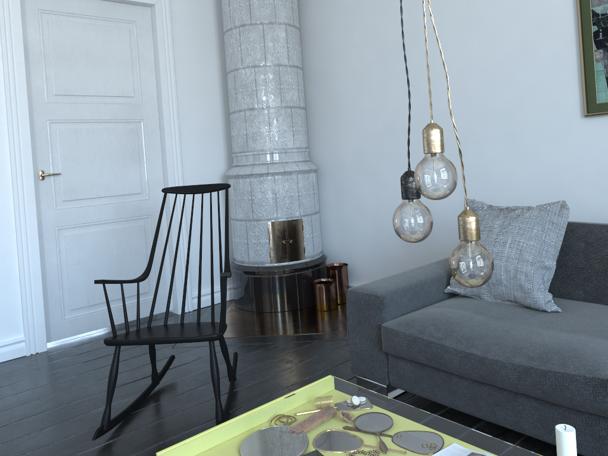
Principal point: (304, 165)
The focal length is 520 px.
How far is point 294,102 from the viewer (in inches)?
157

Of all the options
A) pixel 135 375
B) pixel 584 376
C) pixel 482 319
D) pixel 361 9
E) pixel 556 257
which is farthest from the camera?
pixel 361 9

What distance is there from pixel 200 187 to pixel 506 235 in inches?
63.8

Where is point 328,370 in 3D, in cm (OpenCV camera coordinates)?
(13, 106, 272)

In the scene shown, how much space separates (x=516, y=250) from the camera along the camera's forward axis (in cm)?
233

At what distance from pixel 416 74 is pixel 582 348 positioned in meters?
2.10

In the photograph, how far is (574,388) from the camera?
1.66 metres

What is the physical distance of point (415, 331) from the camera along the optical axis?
217cm

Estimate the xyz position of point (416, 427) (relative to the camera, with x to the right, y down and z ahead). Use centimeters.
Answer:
(224, 521, 1040)

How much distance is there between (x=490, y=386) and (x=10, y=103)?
3107mm

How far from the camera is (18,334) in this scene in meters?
3.27

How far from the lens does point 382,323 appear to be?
90.7 inches

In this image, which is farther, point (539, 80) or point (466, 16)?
point (466, 16)

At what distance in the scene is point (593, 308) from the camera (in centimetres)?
220

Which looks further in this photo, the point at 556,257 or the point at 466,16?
the point at 466,16

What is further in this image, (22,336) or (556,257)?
(22,336)

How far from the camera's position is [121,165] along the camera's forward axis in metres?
3.80

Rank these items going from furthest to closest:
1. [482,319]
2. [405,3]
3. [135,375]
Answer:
[405,3] > [135,375] > [482,319]

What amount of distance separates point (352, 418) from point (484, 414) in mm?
9381

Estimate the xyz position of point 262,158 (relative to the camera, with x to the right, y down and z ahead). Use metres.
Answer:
(-0.31, -0.06, 3.90)

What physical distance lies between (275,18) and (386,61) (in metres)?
0.91

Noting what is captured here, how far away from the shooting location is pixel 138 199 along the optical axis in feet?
12.7

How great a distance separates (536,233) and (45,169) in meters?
2.99
